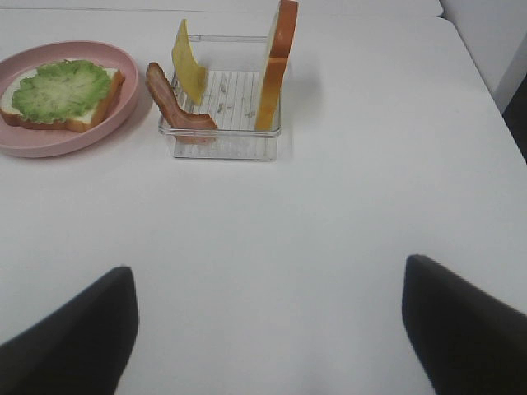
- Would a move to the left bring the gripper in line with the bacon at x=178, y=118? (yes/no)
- yes
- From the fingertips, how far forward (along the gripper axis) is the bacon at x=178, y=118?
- about 13.9 in
